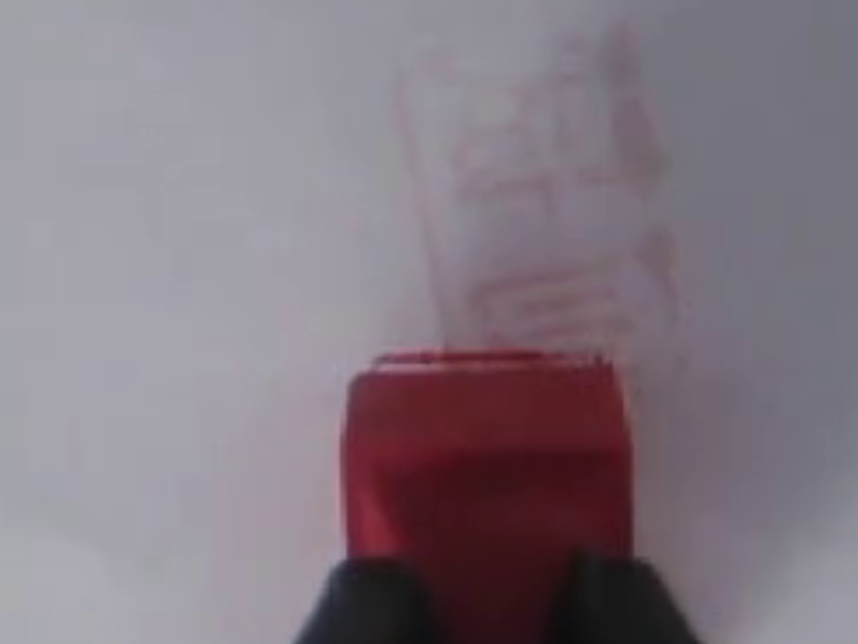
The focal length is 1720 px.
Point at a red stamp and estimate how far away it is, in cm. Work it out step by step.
Pixel: (537, 162)
Edges: (421, 225), (657, 193)
Span in pixels = sqrt((657 - 421)**2 + (225 - 193)**2) = 238 px
Actual span ~ 2.2 cm
Depth = focal length * actual span / span in pixels = 1720 * 2.2 / 238 = 15.9 cm
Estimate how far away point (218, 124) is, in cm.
16.1
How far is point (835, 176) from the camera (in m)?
0.152
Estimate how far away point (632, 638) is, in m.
0.101
